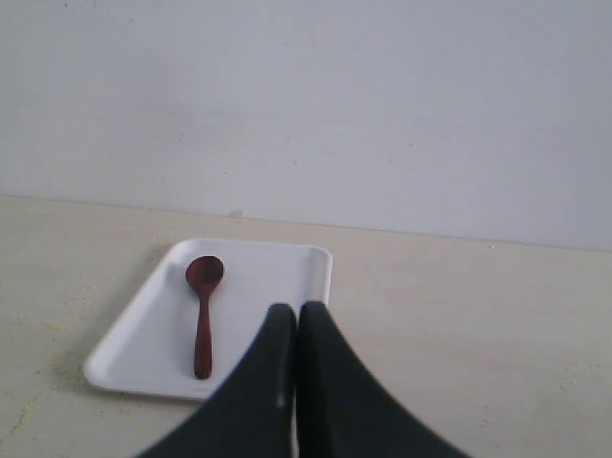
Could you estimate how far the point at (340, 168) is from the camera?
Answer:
It's 0.667 m away.
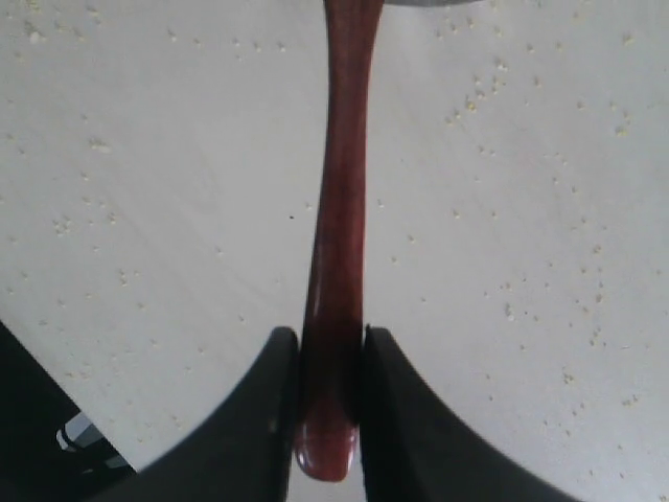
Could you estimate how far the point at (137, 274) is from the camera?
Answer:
It's 0.236 m away.
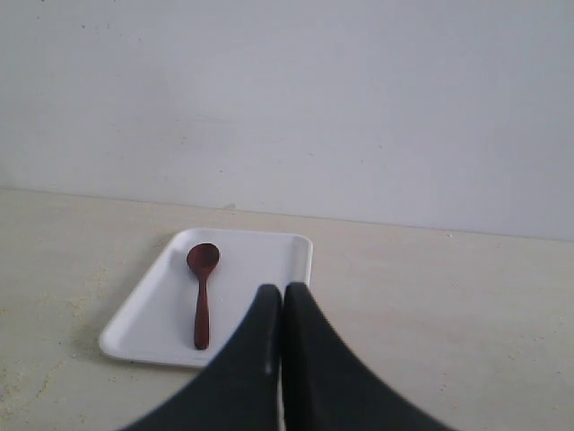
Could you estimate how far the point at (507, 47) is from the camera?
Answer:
It's 0.550 m away.
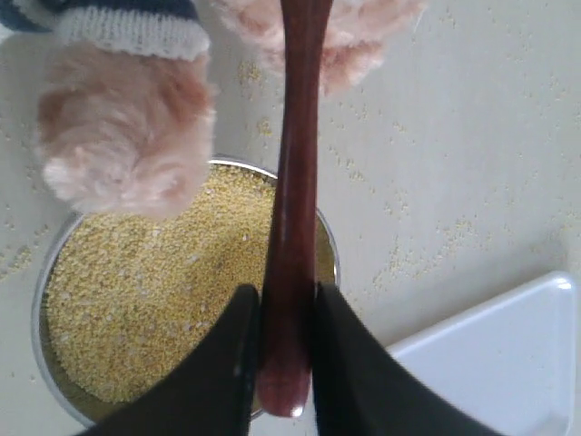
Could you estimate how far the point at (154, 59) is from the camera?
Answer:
It's 0.126 m away.
